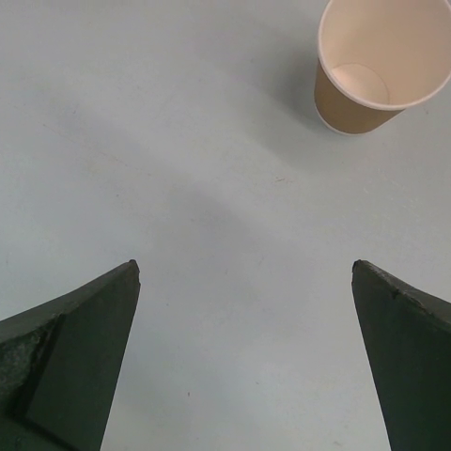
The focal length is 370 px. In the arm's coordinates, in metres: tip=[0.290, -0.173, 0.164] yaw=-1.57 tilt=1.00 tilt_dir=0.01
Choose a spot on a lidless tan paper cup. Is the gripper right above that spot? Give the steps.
Lidless tan paper cup: at (388, 52)
Where the gripper would land: (250, 272)
Gap right in the picture: about 0.108 m
Gap up in the picture: about 0.166 m
Picture right, in the arm's axes = (cos(yaw), sin(yaw)) = (cos(-1.57), sin(-1.57)) = (0.001, -1.000)
Picture up, in the arm's axes = (-sin(yaw), cos(yaw)) = (1.000, 0.001)
Move = gap right * picture right + gap up * picture up = 0.108 * (0.001, -1.000) + 0.166 * (1.000, 0.001) = (0.166, -0.108) m
New position = tip + move = (0.290, -0.173) + (0.166, -0.108) = (0.456, -0.281) m
Length of the move = sqrt(0.166^2 + (-0.108)^2) = 0.198 m
Lined up (within 0.02 m)? 0.198 >= 0.02, so no
